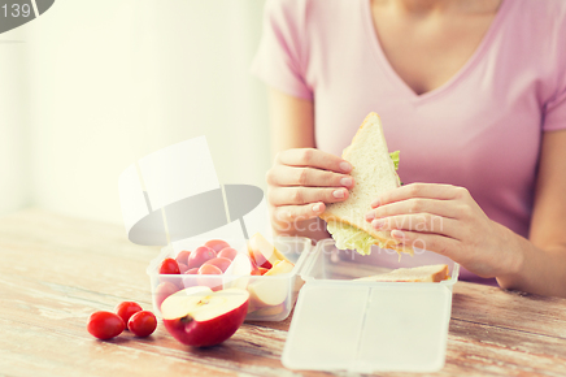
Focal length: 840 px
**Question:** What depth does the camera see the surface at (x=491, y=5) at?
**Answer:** Approx. 955 millimetres

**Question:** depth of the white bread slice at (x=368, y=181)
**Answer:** Approx. 798 millimetres

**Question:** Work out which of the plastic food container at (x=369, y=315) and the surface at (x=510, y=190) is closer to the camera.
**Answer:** The plastic food container at (x=369, y=315)

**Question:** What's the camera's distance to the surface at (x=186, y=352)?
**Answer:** Approx. 709 millimetres

